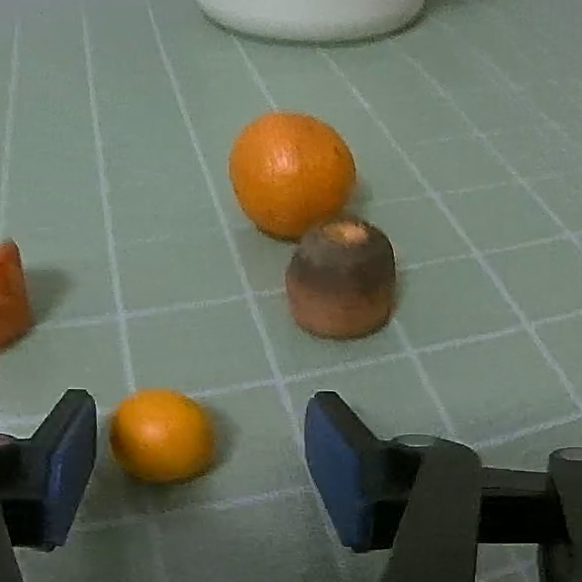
> In the real world, how wide is the brown fruit at pixel [340, 277]?
1: 6.2 cm
2: 2.9 cm
2
> The brown fruit at pixel [340, 277] is how far from the camera?
1: 34.5 cm
2: 5.0 cm
3: 18.1 cm
4: 9.5 cm
3
> Checking: how far is the small orange fruit at pixel [162, 436] from my camera right now?
1: 15.0 cm
2: 4.9 cm
3: 8.6 cm
4: 26.3 cm
1
